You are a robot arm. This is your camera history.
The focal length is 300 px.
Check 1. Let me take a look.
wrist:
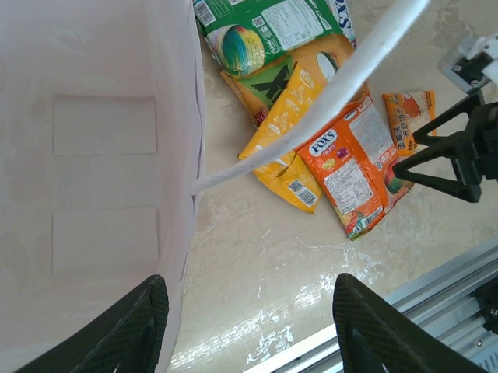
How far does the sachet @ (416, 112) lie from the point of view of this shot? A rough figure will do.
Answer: About 44 centimetres
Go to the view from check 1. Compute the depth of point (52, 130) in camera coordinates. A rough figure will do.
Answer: About 34 centimetres
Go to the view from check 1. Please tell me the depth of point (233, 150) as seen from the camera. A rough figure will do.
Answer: About 39 centimetres
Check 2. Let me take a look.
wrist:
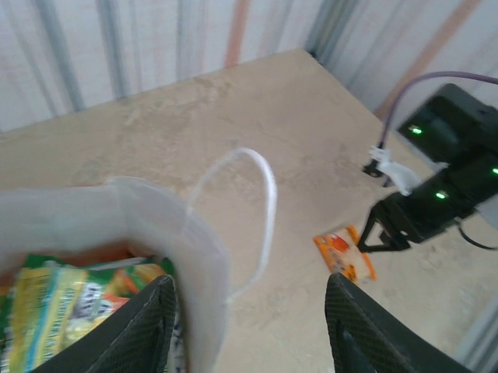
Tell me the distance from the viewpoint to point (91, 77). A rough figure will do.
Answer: About 53 centimetres
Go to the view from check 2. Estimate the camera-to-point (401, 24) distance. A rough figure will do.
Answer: About 67 centimetres
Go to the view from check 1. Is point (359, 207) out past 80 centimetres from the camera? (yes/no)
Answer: No
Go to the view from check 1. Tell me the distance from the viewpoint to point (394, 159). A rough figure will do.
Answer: About 41 centimetres
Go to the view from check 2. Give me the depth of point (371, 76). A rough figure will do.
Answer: About 78 centimetres
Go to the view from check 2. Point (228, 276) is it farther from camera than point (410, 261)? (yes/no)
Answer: No
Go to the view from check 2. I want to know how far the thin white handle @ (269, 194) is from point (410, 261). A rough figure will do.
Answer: About 28 centimetres
